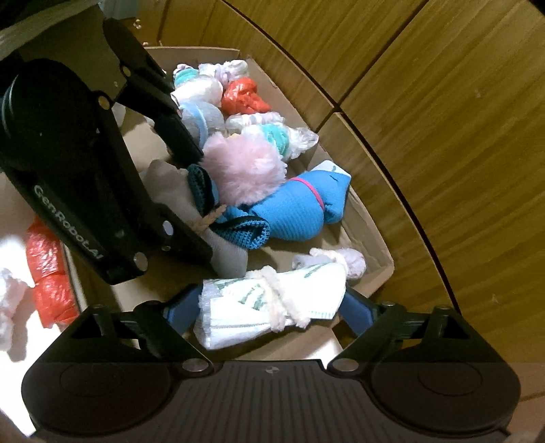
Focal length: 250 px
the depth at the point at (194, 245)? In inches, please. Round it.
Answer: Around 5 inches
How far into the scene is the point at (385, 172), counting from the camera? In inches, please. Round it.
Answer: Around 8 inches
Do you think the point at (221, 224) or the point at (394, 403) is closer to the camera?
Answer: The point at (394, 403)
The point at (394, 403) is how far from the point at (221, 305)? In inches, please. Round it.
Answer: Around 4 inches
How far apart are the point at (385, 172) and the point at (380, 344) in real space, point to point? In inches, please. Round it.
Answer: Around 7 inches
